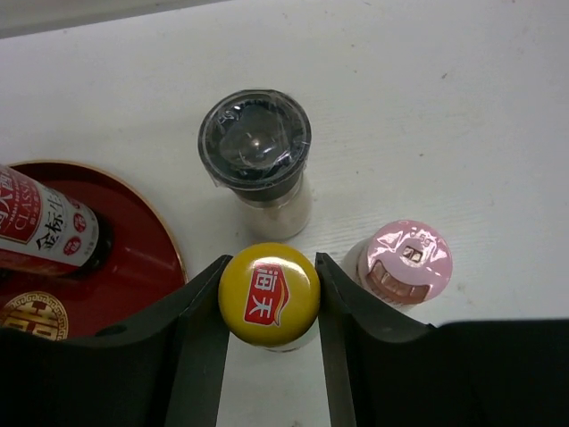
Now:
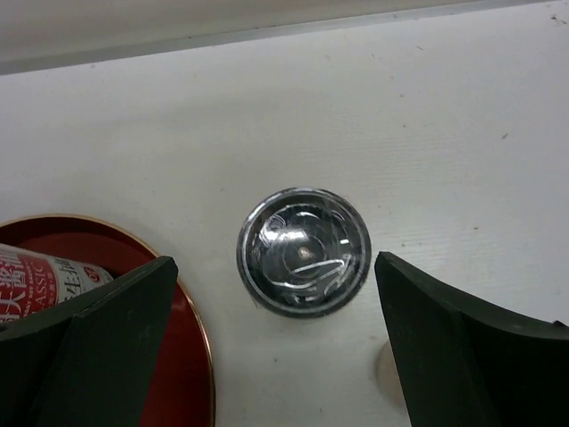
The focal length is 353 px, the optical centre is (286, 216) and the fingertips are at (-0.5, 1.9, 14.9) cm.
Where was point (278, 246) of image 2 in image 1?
[232, 132]
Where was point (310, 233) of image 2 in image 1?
[259, 122]
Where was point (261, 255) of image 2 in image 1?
[218, 141]
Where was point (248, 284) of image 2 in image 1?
[208, 165]
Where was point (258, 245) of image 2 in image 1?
[216, 133]
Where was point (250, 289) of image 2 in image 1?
[210, 170]
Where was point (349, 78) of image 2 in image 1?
[305, 32]
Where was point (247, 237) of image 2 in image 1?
[207, 129]
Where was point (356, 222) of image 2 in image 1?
[298, 112]
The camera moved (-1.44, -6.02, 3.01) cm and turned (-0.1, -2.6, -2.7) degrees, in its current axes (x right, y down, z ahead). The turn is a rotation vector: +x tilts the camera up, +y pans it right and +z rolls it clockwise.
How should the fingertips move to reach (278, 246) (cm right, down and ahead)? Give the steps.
In image 1: (232, 132)
Lens distortion: small
Corrected for the turn = (232, 132) rotated by (0.1, 2.6, 2.7) degrees = (252, 130)
Parallax in y = 130 − 246 = -116 px
Pixels from centre = 130 − 216 = -86 px
Depth = (focal length × move down − pixels from centre × move ahead) ÷ parallax = (353 × (-6.02) − (-86) × 3.01) ÷ (-116) = (-2125.06 − (-258.86)) ÷ (-116) = -1866.2 ÷ (-116) = 16.1 cm
Right of the camera = (x − centre x) × depth ÷ focal length = (278 − 286) × 16.1 ÷ 353 = -0.4 cm
Down from the camera = (y − centre y) × depth ÷ focal length = (246 − 216) × 16.1 ÷ 353 = 1.4 cm
Offset = (right, down, depth) − fingertips = (-0.4, 1.4, 16.1) − (-0.5, 1.9, 14.9) = (0.1, -0.5, 1.2) cm
Between the fingers? maybe
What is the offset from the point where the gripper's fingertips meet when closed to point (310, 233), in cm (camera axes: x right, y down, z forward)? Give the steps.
In image 1: (259, 122)
Lens distortion: small
Corrected for the turn = (259, 122) rotated by (0.1, 2.6, 2.7) degrees = (280, 121)
Parallax in y = 121 − 233 = -112 px
Pixels from centre = 121 − 216 = -95 px
Depth = (focal length × move down − pixels from centre × move ahead) ÷ parallax = (353 × (-6.02) − (-95) × 3.01) ÷ (-112) = (-2125.06 − (-285.95)) ÷ (-112) = -1839.11 ÷ (-112) = 16.4 cm
Right of the camera = (x − centre x) × depth ÷ focal length = (310 − 286) × 16.4 ÷ 353 = 1.1 cm
Down from the camera = (y − centre y) × depth ÷ focal length = (233 − 216) × 16.4 ÷ 353 = 0.8 cm
Offset = (right, down, depth) − fingertips = (1.1, 0.8, 16.4) − (-0.5, 1.9, 14.9) = (1.6, -1.1, 1.5) cm
Between the fingers? no
